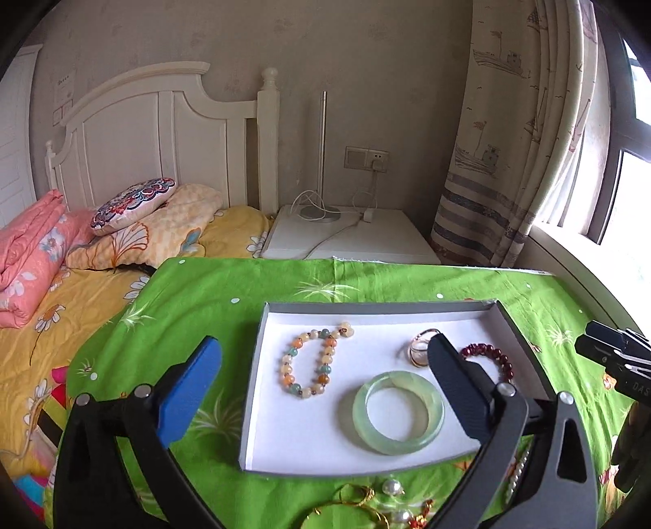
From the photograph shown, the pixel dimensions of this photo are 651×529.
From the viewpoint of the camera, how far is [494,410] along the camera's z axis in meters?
0.057

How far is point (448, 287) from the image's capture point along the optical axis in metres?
0.341

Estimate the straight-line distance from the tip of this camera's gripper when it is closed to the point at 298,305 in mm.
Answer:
129

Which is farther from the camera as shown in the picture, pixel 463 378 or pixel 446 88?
pixel 446 88

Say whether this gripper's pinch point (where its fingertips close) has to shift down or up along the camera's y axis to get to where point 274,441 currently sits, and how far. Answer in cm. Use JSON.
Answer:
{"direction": "down", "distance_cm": 10.0}

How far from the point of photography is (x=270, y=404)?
0.606 feet

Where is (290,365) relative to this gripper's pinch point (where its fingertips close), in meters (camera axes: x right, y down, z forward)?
(-0.031, 0.056, 0.089)

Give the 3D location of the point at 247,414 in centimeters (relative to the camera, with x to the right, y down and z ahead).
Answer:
(-5.5, 10.6, 15.3)

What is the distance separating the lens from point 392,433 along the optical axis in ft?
0.544

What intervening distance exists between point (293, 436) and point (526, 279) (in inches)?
18.98

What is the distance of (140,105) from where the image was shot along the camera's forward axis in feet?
2.221

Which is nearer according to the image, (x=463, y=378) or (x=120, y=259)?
(x=463, y=378)

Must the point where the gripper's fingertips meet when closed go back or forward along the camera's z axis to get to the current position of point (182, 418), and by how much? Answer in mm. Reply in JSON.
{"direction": "back", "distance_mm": 64}

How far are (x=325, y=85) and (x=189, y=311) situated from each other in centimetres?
89.4

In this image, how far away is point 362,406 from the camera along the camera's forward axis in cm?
17.3

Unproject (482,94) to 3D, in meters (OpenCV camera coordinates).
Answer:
(0.493, -0.540, 0.521)

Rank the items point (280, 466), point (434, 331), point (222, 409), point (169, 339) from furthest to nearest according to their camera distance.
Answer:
point (434, 331), point (169, 339), point (222, 409), point (280, 466)

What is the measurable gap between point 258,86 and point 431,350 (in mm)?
1008

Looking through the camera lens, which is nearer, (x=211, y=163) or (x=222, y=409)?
(x=222, y=409)

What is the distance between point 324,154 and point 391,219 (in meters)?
0.360

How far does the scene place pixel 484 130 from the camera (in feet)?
1.843

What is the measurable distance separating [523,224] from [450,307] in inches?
16.53

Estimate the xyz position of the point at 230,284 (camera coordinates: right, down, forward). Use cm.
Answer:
(-12.5, 2.3, 31.9)

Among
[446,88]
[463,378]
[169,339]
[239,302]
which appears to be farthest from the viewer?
[446,88]

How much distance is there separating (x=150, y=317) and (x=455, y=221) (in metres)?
0.810

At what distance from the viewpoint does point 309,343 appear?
244 mm

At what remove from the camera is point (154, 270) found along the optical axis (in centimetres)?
58.9
